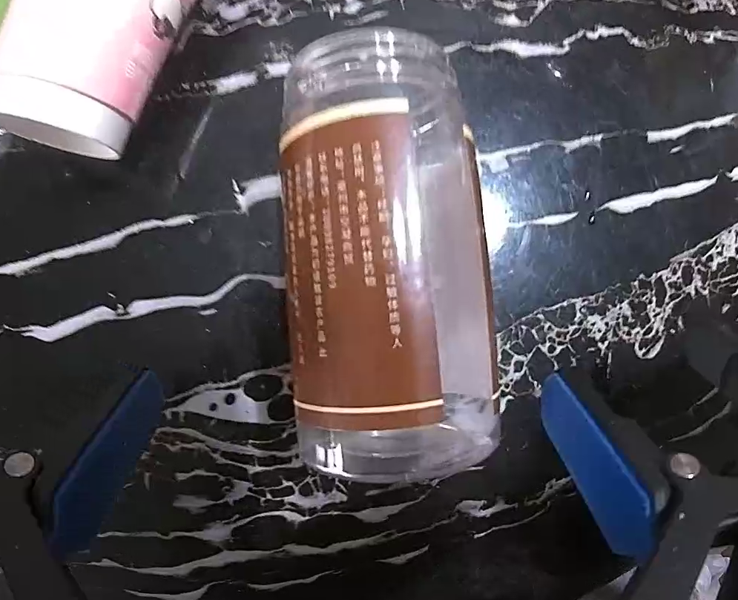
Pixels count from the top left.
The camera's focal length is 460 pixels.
Estimate how far from the lens the surface at (x=14, y=434) is.
(1) 8.4 centimeters
(2) 14.9 centimeters
(3) 4.7 centimeters
Answer: (2) 14.9 centimeters
What's the depth to the surface at (x=217, y=363)?
(1) 9.2 centimeters
(2) 16.1 centimeters
Answer: (2) 16.1 centimeters
How far does the surface at (x=536, y=90) lie from the point of view of this shot?
(1) 8.9 centimeters
(2) 17.8 centimeters
Answer: (2) 17.8 centimeters
